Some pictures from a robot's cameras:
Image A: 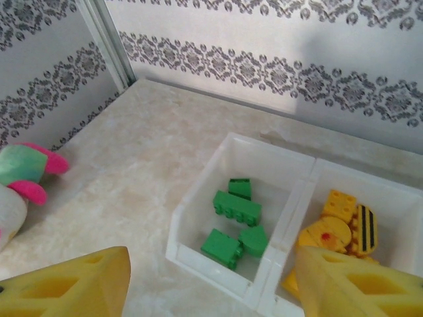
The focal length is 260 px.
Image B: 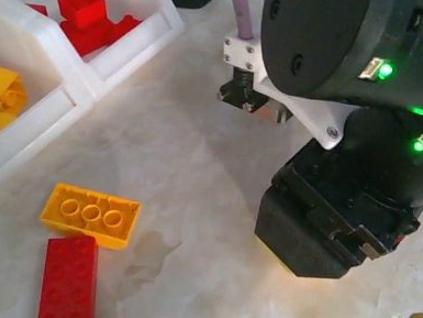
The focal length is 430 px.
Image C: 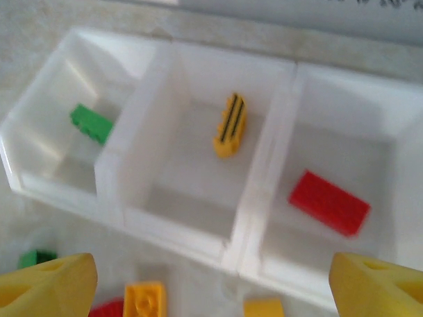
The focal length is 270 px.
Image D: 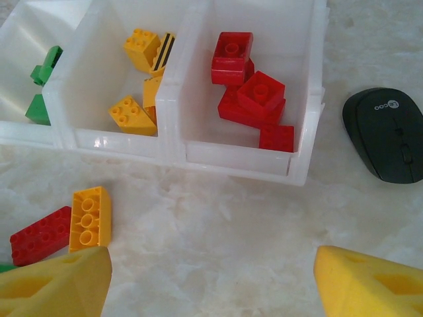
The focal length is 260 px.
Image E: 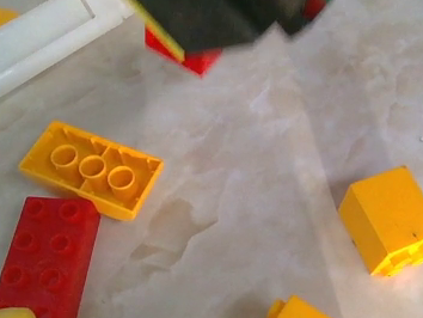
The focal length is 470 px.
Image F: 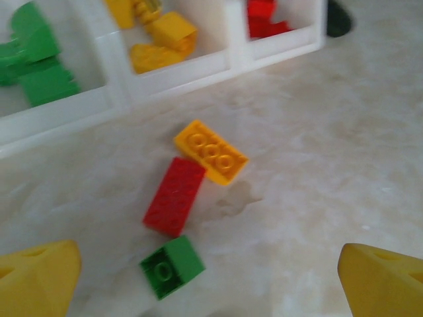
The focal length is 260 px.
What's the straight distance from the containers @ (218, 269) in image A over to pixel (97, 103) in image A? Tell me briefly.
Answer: 52.3 centimetres
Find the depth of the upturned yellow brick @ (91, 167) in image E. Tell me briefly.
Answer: 24.6 centimetres, roughly.
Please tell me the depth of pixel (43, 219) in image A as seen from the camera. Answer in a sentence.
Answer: The camera is 41.5 centimetres from pixel (43, 219) in image A.
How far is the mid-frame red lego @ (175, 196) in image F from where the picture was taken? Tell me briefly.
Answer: About 21.5 centimetres from the camera.
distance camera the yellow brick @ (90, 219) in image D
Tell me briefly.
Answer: Looks like 25.5 centimetres.
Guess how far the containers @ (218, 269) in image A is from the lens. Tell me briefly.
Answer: 28.6 centimetres, roughly.
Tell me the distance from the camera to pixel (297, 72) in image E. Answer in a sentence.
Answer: I'd say 29.6 centimetres.
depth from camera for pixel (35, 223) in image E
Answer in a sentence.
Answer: It's about 22.9 centimetres away.
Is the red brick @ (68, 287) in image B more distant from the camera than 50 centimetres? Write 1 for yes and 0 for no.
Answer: 0
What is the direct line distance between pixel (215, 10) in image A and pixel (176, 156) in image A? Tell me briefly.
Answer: Roughly 24.8 centimetres.
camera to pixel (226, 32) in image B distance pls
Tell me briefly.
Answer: About 44.9 centimetres.
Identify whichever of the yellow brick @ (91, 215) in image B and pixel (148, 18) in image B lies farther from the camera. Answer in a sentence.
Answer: That's pixel (148, 18) in image B.
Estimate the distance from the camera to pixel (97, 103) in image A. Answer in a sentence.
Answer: The depth is 63.7 centimetres.
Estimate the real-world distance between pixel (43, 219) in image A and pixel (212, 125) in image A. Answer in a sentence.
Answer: My estimate is 32.7 centimetres.
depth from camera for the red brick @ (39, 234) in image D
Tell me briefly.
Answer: Maybe 25.2 centimetres.
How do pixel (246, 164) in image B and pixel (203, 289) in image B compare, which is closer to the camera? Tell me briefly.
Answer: Pixel (203, 289) in image B, by the look of it.
